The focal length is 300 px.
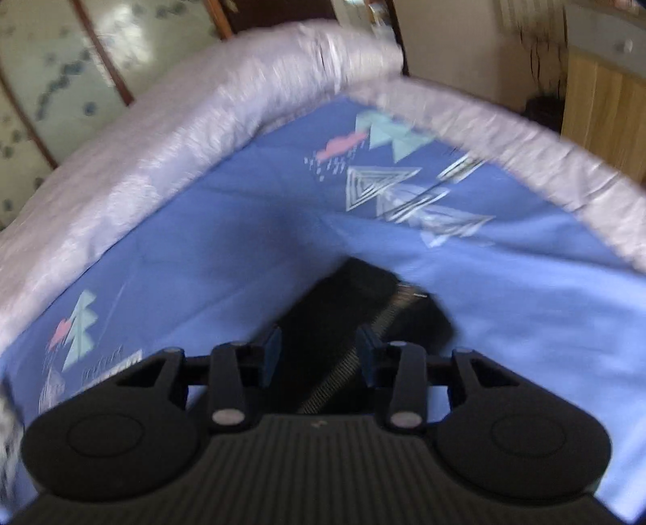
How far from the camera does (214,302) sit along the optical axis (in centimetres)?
35.1

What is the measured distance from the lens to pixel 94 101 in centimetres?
133.2

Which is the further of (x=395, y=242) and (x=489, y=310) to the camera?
(x=395, y=242)

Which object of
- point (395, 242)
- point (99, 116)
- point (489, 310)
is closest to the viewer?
point (489, 310)

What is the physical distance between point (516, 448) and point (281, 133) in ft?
2.028

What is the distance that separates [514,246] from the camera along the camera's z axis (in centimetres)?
26.5

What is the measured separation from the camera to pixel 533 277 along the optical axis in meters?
0.238

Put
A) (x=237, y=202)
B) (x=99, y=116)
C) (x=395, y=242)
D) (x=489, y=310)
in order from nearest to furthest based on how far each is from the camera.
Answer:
(x=489, y=310) < (x=395, y=242) < (x=237, y=202) < (x=99, y=116)

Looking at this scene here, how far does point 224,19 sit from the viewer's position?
4.676ft

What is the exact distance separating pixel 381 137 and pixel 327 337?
1.154 feet

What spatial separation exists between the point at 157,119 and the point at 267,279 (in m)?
0.639

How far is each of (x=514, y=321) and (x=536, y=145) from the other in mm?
308

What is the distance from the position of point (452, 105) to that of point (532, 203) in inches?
11.67

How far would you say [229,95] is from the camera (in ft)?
1.758

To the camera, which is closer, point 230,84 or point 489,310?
point 489,310

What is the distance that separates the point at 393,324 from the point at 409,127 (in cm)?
36.1

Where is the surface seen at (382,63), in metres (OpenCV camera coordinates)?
(0.161, -0.480, 0.614)

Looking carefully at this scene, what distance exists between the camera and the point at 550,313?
0.211 m

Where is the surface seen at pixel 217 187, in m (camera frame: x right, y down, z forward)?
(-0.178, -0.129, 0.514)

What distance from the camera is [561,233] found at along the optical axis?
0.251m

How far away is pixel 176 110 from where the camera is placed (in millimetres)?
635

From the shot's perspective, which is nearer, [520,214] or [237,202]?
[520,214]

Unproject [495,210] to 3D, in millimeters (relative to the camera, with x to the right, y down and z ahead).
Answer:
(205, -57, 300)
